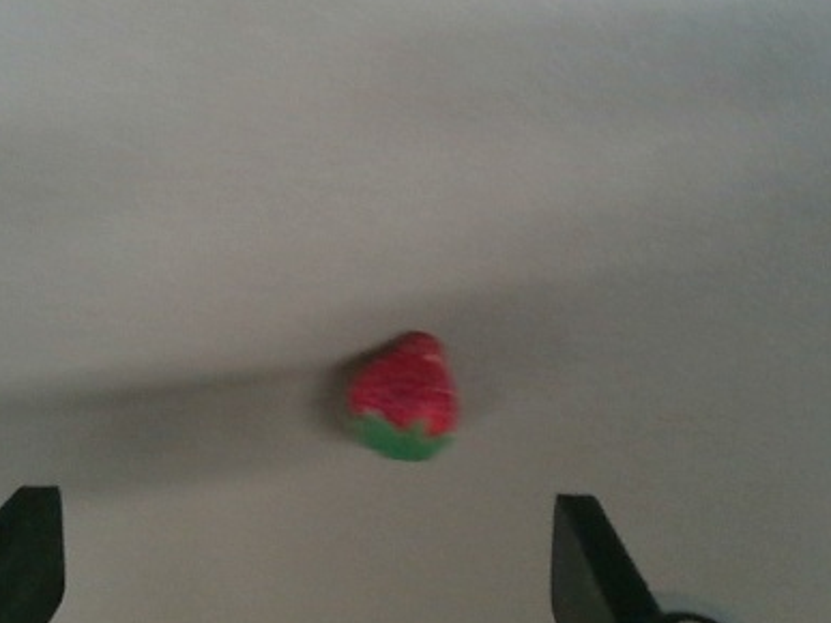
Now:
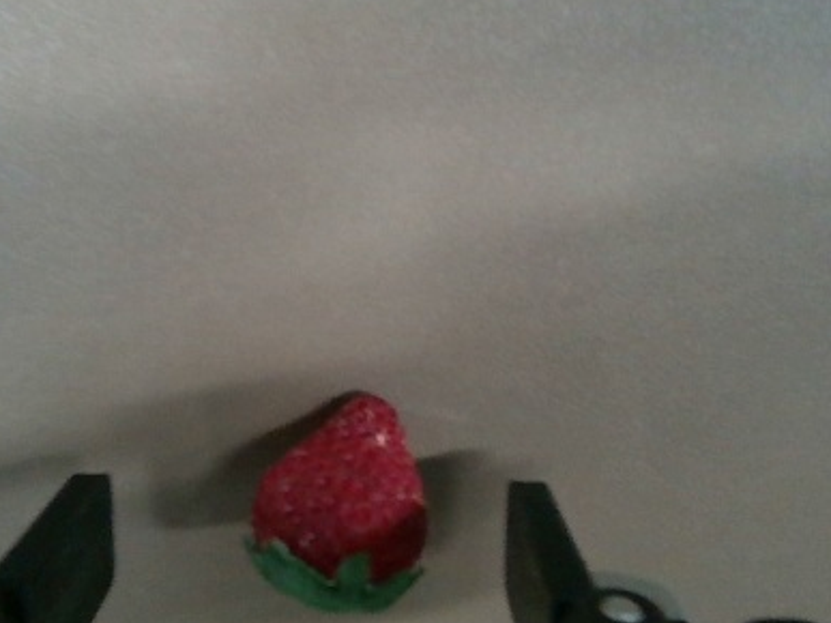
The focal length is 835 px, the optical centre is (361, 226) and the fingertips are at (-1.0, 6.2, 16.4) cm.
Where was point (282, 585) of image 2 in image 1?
[353, 439]
